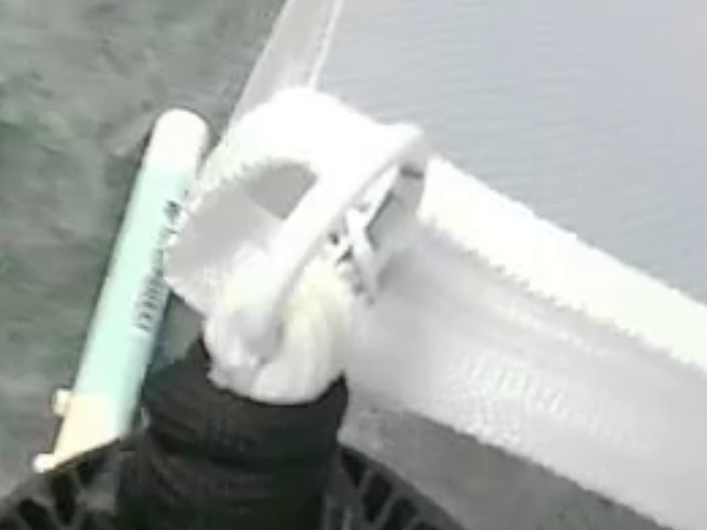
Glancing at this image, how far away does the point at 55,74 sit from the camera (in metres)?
0.270

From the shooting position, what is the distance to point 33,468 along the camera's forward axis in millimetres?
245

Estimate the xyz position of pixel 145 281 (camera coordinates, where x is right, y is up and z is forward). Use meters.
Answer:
(-0.043, -0.003, 0.252)

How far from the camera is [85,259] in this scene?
26.0 cm

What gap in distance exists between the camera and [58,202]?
26.2 centimetres

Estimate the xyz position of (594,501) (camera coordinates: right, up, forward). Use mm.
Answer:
(54, -53, 278)

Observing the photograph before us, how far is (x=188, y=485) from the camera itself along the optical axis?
0.115 metres

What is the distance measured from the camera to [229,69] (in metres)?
0.281

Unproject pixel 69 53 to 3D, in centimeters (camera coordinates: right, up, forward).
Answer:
(-6.4, 4.7, 27.2)

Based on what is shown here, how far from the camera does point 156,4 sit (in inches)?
11.06

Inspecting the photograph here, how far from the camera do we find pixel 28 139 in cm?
26.4

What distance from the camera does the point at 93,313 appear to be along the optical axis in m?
0.258
